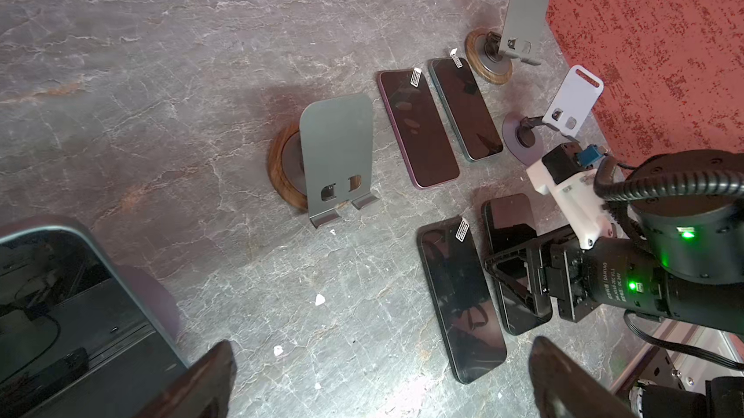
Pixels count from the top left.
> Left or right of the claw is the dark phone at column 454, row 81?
Right.
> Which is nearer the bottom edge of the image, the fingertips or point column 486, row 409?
Point column 486, row 409.
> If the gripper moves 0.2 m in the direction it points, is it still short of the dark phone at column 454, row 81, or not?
Yes.
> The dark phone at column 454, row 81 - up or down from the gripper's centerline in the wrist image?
Up.
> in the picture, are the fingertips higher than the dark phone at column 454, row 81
No.
